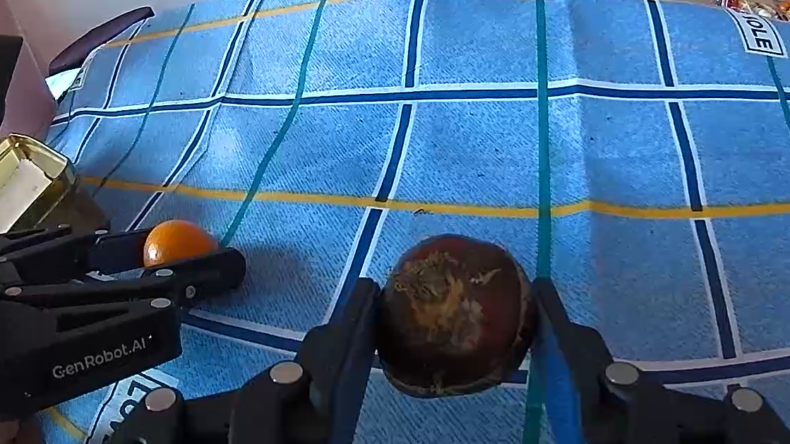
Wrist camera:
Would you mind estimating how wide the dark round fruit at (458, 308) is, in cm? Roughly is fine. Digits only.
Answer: 4
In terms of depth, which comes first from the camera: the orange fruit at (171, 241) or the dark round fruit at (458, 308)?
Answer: dark round fruit
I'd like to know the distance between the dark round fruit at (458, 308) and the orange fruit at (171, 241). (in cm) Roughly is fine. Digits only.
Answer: 14
